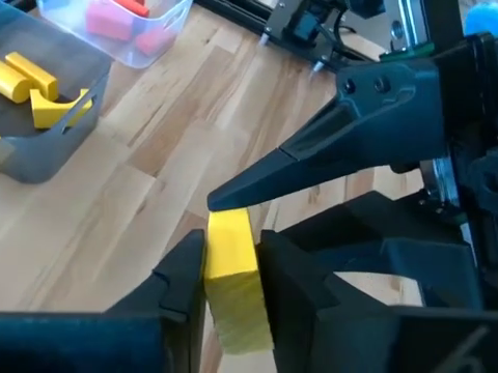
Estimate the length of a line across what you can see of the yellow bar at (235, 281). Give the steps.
Actual span ≈ 1.4 cm
Edge pixels: (205, 287), (260, 277)
Apparent span = √((260 - 205)² + (287 - 277)²) = 56 px
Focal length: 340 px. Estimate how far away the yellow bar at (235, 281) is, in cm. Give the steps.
Distance = focal length × actual span / apparent span = 340 × 1.4 / 56 = 8.5 cm
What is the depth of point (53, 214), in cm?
32.4
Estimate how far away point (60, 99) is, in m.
0.394
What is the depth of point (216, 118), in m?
0.458
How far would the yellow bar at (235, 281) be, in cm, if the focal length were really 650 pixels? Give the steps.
Distance = focal length × actual span / apparent span = 650 × 1.4 / 56 = 16.2 cm
